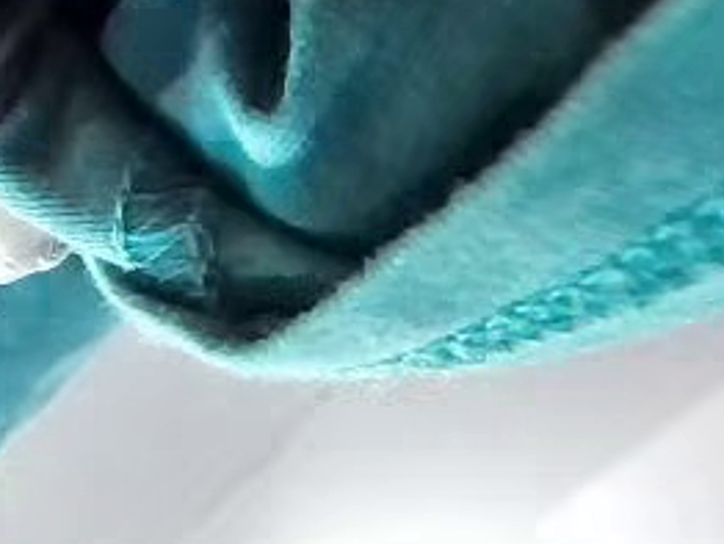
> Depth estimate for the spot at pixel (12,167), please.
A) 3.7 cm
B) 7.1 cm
B)
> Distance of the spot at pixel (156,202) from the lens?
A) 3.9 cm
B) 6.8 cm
B)
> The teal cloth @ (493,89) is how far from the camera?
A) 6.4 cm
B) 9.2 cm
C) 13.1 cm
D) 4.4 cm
A)
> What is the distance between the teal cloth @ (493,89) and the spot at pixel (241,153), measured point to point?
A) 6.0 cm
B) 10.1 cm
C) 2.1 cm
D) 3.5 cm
C)
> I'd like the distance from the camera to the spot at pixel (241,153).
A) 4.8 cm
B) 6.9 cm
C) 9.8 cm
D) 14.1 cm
B)
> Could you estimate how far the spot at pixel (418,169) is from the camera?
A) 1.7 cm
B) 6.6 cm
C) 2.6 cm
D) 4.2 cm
B)
